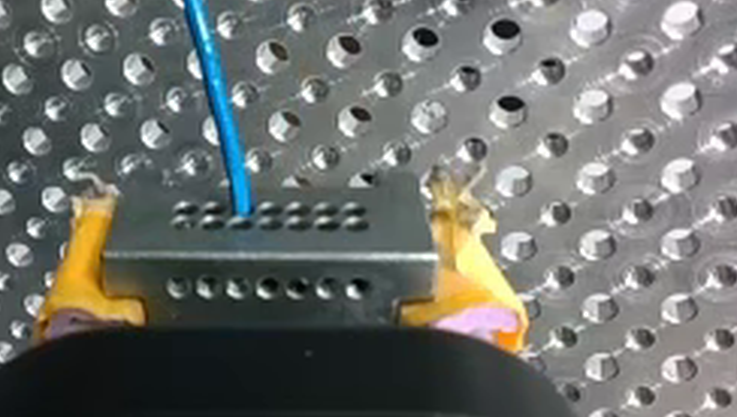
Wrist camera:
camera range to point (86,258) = 12.2 cm
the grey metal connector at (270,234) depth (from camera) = 11.9 cm
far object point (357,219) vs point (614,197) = point (614,197)
